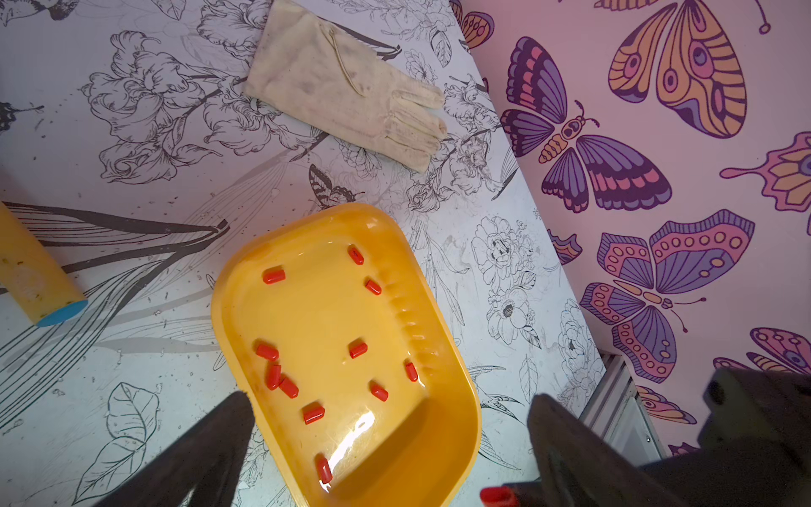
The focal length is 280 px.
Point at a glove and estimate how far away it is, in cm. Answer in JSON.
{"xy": [317, 74], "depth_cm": 32.9}
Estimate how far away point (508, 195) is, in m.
0.472
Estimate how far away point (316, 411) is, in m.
0.250
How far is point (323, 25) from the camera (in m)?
0.341
